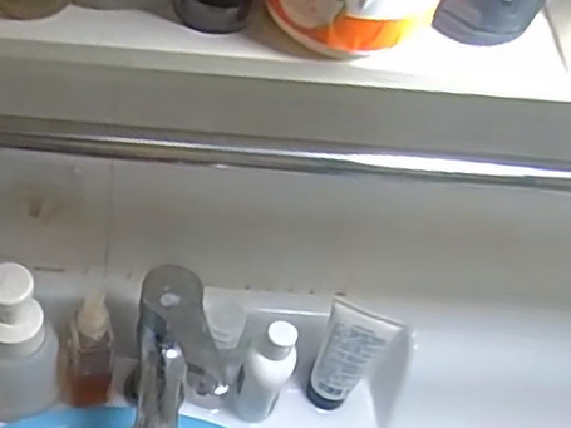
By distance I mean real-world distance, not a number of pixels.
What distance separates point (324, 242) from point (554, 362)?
21.8cm

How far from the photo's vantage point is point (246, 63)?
14.25 inches

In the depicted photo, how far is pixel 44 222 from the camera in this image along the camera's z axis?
57.2 centimetres

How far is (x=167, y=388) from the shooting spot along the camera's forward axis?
0.546 meters

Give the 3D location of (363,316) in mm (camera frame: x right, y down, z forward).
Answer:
(54, 78, 606)

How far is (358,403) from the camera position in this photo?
702mm

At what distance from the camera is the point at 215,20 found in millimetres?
362

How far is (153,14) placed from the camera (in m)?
0.366

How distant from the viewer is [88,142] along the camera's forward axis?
411mm

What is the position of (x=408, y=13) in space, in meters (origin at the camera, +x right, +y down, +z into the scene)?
(0.045, -0.079, 0.348)

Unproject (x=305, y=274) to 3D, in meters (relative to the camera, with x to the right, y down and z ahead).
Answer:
(0.014, 0.051, 0.669)

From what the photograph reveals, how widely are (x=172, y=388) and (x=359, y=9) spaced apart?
0.308 metres

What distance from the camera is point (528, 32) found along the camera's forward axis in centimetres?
40.1

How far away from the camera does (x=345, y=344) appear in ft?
2.048
